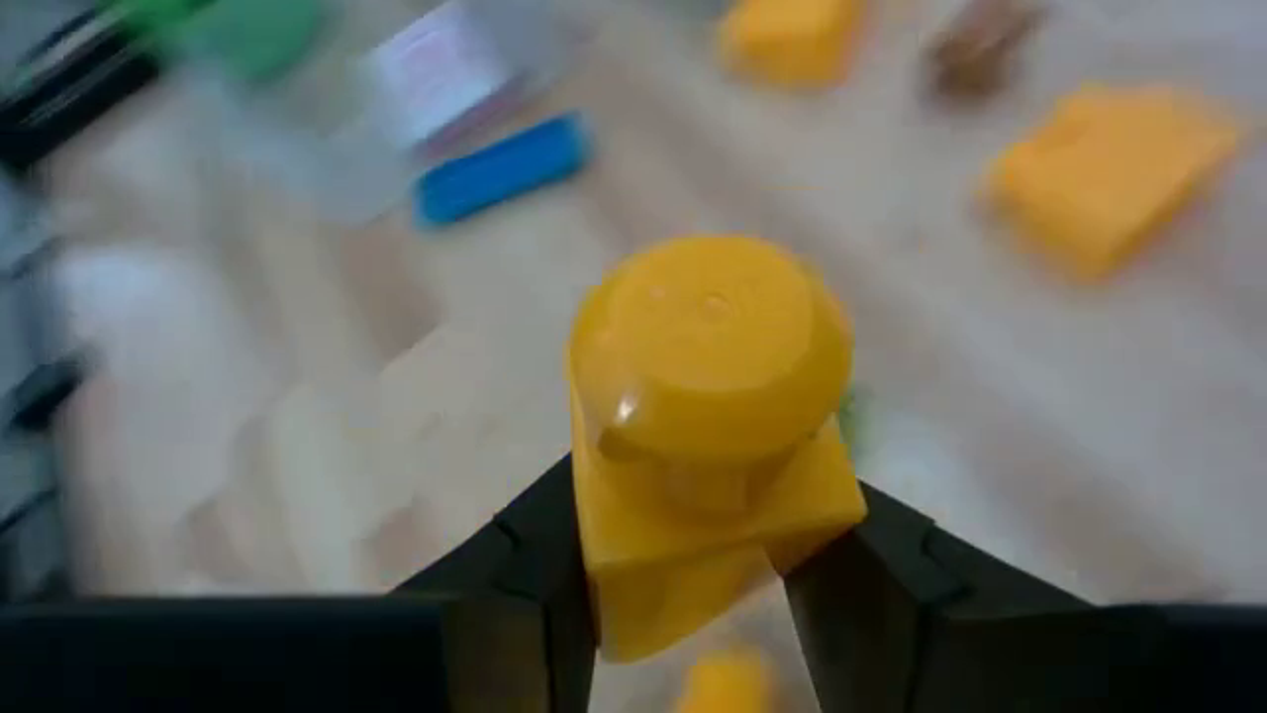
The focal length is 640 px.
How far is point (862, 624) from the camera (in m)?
0.072
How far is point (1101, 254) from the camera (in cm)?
23.6
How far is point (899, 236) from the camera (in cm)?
28.1
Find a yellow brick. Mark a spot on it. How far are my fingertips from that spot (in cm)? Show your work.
Where the fingertips would meet: at (694, 467), depth ≈ 10.9 cm
Yellow brick: at (1097, 179), depth ≈ 23.4 cm
Ahead = object depth - fingertip depth = 23.4 - 10.9 = 12.5 cm
Right of the fingertips ≈ 16.1 cm
Down from the fingertips ≈ -8.4 cm
Straight-line distance = √(ahead² + right² + down²) = √(12.5² + 16.1² + (-8.4)²) = 22.0 cm
